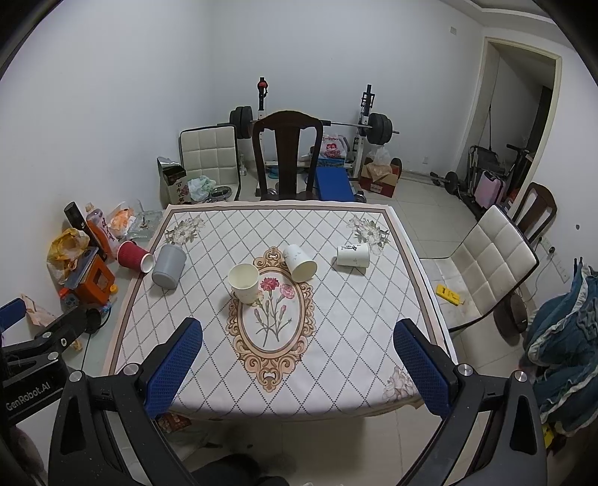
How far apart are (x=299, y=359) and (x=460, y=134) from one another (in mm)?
3243

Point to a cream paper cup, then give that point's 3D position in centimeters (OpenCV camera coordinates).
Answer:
(244, 282), at (-12.3, 6.6, 52.9)

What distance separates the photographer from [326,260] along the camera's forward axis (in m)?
0.67

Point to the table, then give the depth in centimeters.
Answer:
(347, 336), 51.4 centimeters

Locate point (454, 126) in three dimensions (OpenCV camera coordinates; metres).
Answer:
(1.995, -1.610, 2.066)

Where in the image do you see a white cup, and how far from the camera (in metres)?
[299,262], 0.576 metres

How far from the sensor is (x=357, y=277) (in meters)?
0.64

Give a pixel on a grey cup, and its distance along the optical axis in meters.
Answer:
(169,265), 0.549 meters

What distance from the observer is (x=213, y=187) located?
4.633ft

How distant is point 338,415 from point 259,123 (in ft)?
4.51

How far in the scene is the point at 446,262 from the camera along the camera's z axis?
1.07 metres

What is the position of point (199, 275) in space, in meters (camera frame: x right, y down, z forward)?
(-0.279, 0.062, 0.617)

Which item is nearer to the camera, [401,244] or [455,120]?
[401,244]

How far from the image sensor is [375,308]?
56.8 centimetres

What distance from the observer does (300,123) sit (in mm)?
1202

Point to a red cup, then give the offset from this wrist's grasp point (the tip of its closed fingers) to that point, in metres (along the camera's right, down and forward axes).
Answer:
(133, 255), offset (-0.493, -0.032, 0.440)

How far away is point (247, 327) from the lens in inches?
20.51

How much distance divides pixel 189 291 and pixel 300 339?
0.33 metres

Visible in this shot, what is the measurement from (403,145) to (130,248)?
111.42 inches

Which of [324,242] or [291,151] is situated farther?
[291,151]

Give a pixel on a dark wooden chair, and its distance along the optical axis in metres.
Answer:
(286, 157), 1.318 metres

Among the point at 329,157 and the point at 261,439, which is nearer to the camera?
the point at 261,439

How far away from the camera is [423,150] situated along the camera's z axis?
7.801 feet
